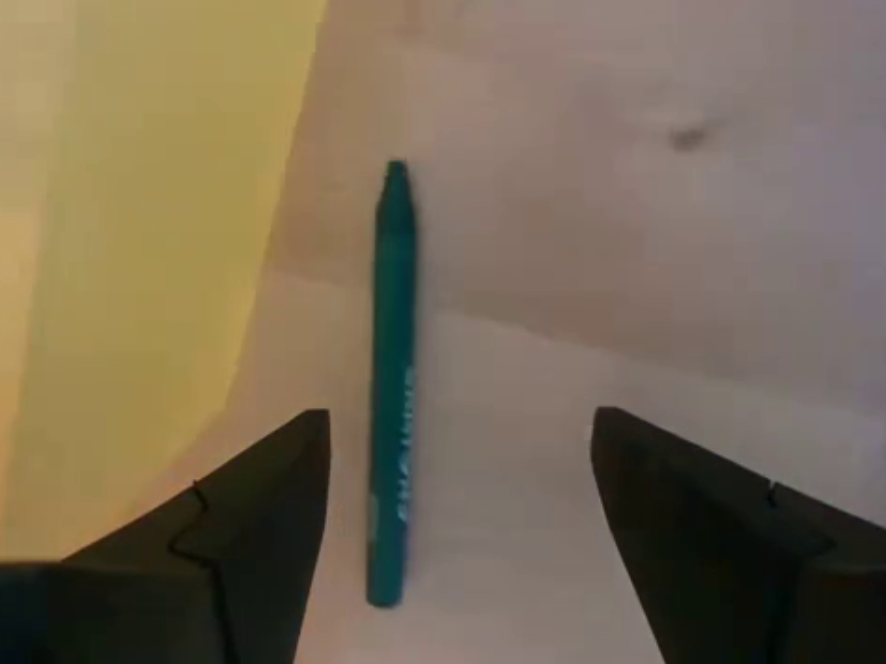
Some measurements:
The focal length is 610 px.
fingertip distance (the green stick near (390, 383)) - 0.02 m
